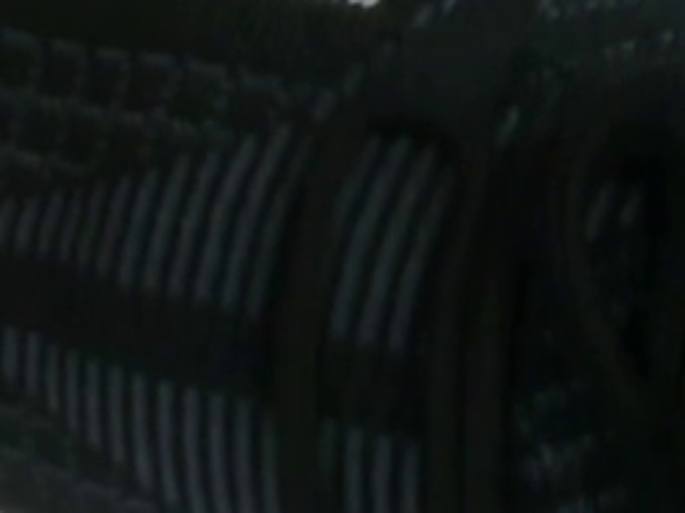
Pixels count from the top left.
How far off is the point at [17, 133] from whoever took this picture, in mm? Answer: 169
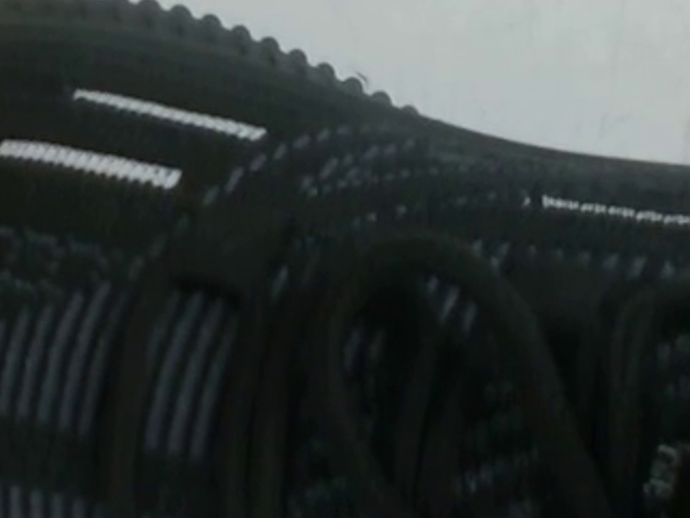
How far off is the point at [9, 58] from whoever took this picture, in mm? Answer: 182
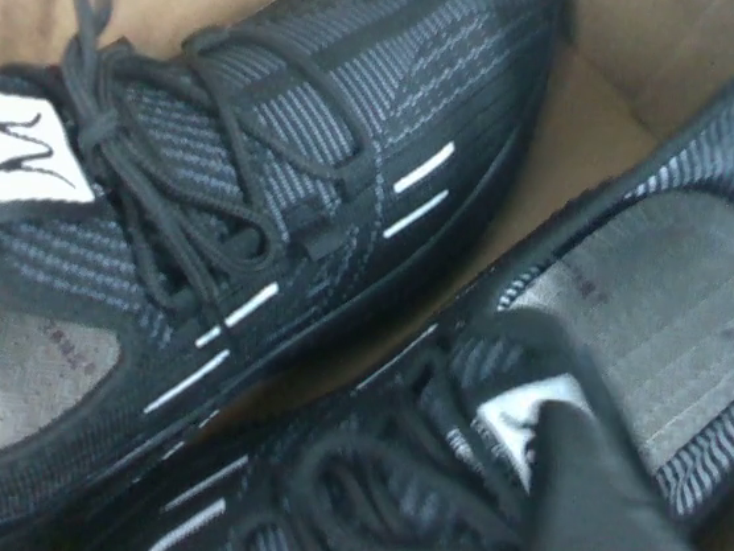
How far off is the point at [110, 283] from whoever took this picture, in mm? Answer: 179
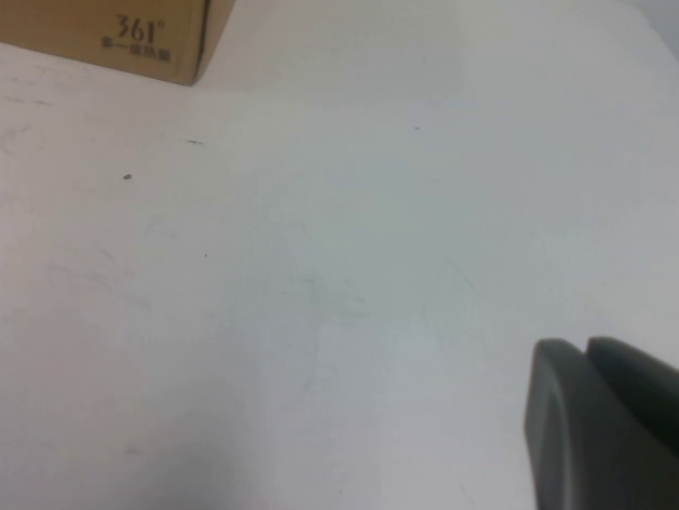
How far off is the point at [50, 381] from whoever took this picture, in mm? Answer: 240
